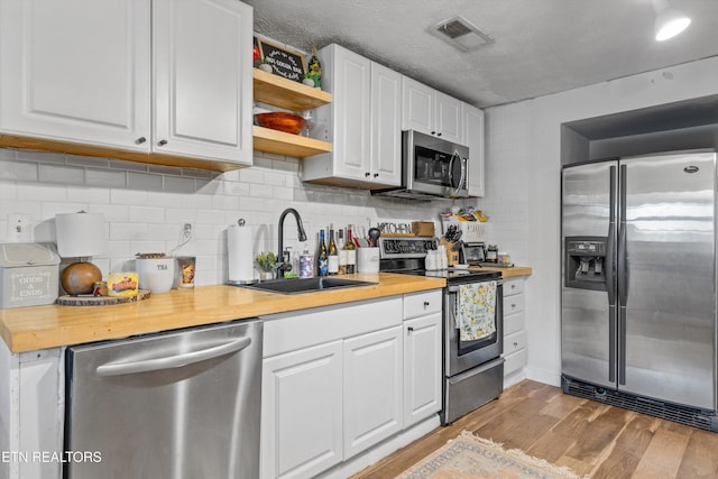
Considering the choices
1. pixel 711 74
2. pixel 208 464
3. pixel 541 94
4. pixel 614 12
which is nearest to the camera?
pixel 208 464

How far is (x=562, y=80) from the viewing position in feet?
10.6

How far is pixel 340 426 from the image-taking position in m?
1.96

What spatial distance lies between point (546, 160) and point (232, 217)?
108 inches

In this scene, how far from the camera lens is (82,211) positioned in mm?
1759

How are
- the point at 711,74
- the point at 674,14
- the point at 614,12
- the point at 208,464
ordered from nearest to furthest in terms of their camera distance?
the point at 208,464 → the point at 674,14 → the point at 614,12 → the point at 711,74

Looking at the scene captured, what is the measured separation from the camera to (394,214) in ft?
11.0

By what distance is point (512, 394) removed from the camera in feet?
10.5

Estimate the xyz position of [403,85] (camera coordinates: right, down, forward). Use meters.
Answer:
(0.32, -1.10, 2.91)

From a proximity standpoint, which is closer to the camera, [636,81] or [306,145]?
[306,145]

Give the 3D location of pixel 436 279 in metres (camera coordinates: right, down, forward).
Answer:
(0.49, 0.25, 2.53)

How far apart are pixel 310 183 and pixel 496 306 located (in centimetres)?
163

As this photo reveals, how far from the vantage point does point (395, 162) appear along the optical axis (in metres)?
2.88

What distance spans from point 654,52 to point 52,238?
144 inches

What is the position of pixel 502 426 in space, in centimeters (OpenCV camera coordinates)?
(92, 121, 261)

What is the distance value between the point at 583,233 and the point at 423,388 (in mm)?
1774

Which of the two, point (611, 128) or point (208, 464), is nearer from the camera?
point (208, 464)

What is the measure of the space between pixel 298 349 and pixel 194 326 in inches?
19.6

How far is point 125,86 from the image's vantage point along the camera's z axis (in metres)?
1.62

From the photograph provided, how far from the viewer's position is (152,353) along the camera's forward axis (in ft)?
4.27

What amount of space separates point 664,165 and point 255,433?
302cm

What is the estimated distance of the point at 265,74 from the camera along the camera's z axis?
2.15 m

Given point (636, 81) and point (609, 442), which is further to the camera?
point (636, 81)
